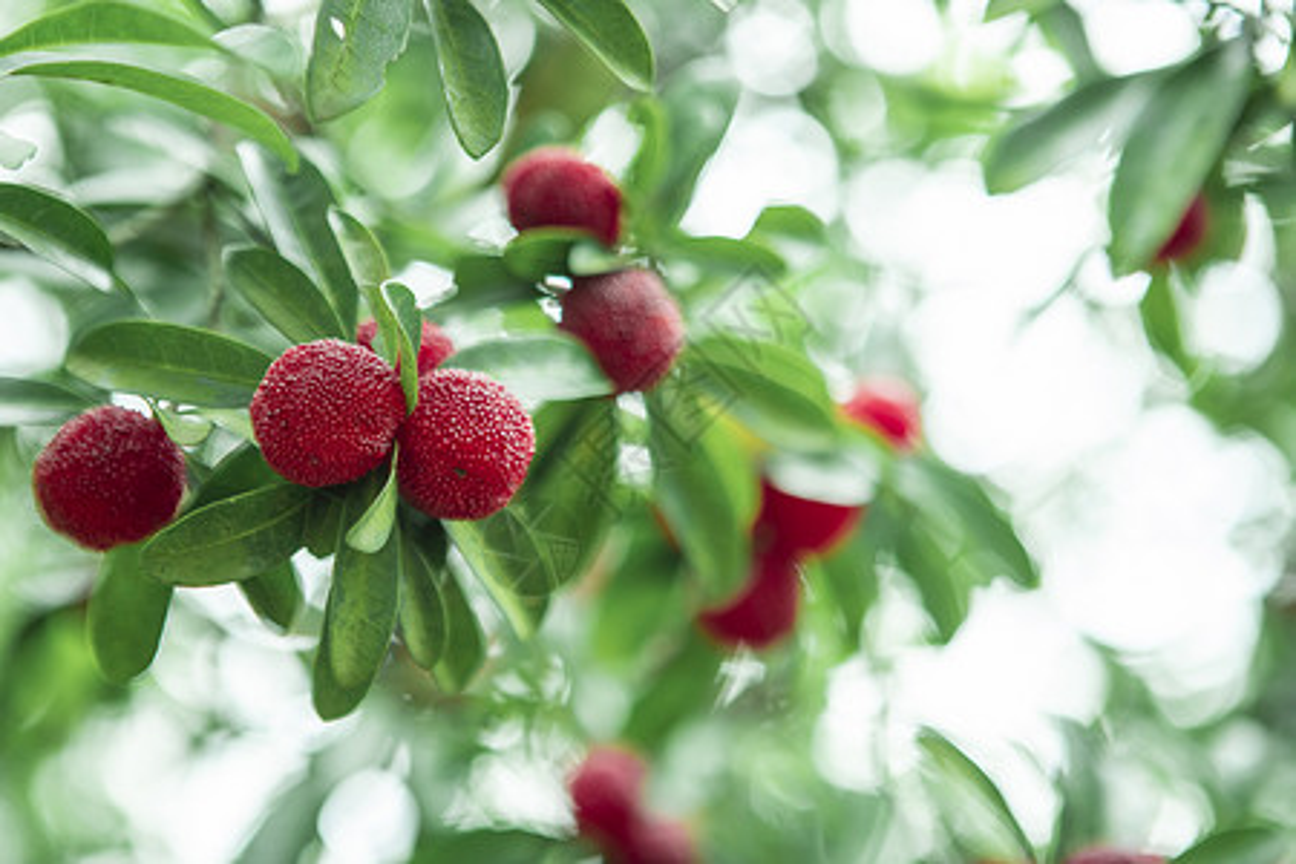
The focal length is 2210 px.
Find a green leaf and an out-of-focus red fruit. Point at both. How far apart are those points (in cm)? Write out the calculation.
Green leaf: pixel (177, 96), depth ≈ 37.0 cm
Out-of-focus red fruit: pixel (108, 479), depth ≈ 37.0 cm
Difference in the image plane ≈ 6.5 cm
Depth difference = 37.0 - 37.0 = 0.0 cm
Distance = sqrt(difference in the image plane^2 + depth difference^2) = sqrt(6.5^2 + 0.0^2) = 6.5 cm
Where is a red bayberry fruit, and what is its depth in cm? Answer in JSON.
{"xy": [326, 413], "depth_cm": 34.3}
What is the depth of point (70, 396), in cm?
38.8
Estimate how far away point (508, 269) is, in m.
0.411
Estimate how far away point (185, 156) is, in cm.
46.6
